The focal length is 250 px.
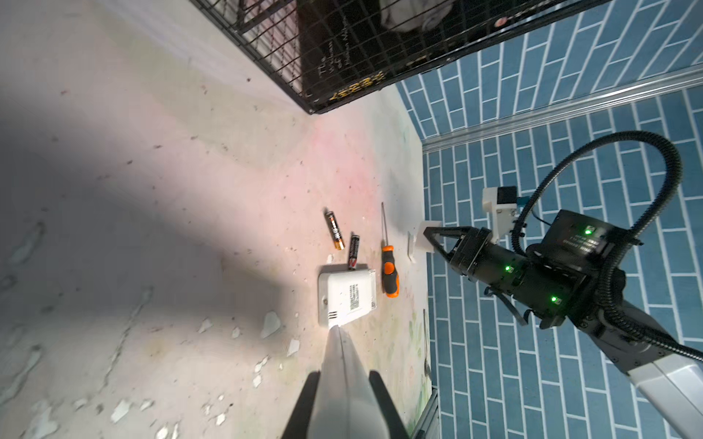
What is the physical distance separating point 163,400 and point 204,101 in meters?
0.17

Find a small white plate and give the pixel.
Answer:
[423,243]

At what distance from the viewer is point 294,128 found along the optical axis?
0.24m

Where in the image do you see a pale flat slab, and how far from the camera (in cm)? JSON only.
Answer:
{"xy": [339, 342], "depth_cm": 9.1}

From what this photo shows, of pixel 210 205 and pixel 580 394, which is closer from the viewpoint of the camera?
pixel 210 205

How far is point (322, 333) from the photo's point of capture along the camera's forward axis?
0.26 metres

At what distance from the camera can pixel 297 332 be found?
0.733 ft

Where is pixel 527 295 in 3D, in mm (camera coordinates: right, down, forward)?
(232, 65, 307)

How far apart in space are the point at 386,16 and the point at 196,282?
21.9 centimetres

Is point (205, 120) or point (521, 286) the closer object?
point (205, 120)

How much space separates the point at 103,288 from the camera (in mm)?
112

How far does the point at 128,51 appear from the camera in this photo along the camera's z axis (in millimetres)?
127

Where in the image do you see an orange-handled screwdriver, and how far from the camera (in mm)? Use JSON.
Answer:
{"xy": [390, 279], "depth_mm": 400}

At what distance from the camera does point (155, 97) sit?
0.14 metres

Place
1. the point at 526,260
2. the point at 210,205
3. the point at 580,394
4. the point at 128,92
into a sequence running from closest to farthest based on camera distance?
the point at 128,92 < the point at 210,205 < the point at 526,260 < the point at 580,394

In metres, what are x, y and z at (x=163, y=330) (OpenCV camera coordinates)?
(-0.095, 0.045, 0.131)

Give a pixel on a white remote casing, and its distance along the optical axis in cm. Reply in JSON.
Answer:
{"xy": [348, 296], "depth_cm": 27.4}

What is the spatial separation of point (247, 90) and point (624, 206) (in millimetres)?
844

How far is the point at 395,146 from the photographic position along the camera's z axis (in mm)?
534

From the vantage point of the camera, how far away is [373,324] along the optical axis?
37.2 centimetres
